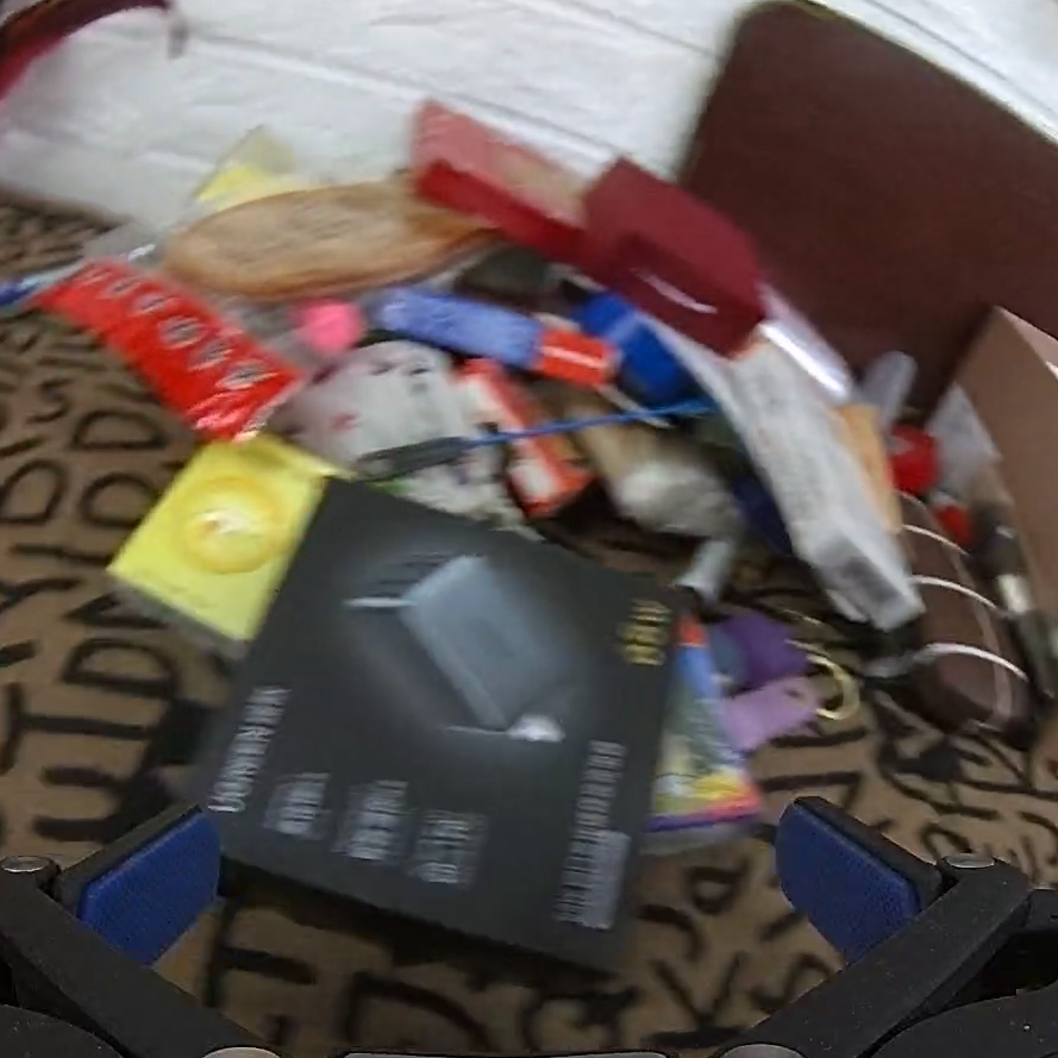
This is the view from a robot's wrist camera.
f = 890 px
<question>Turned upside down by a half turn, would the image show the yellow packet @ 229,534 in its right half?</question>
<answer>yes</answer>
<question>Cropping away the half of the image with the yellow packet @ 229,534, which half would be kept, right or left?</question>
<answer>right</answer>
